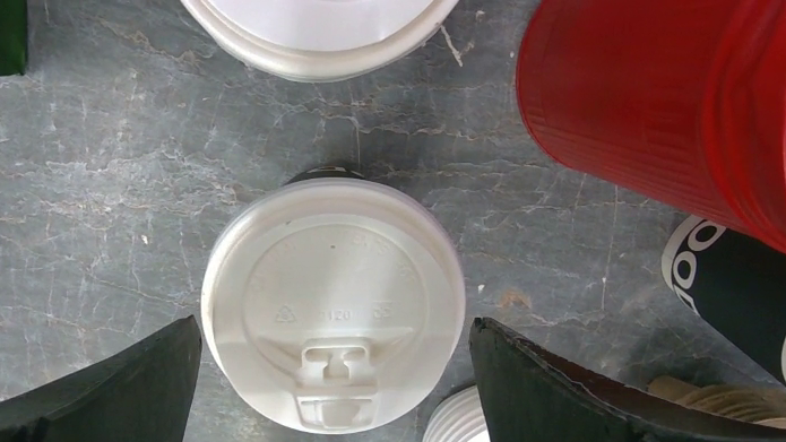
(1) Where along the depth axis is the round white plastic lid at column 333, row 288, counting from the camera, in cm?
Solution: 15.4 cm
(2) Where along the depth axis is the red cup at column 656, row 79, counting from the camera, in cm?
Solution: 13.8 cm
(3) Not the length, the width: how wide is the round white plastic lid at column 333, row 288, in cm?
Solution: 8.6 cm
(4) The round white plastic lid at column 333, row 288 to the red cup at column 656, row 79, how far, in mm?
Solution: 111 mm
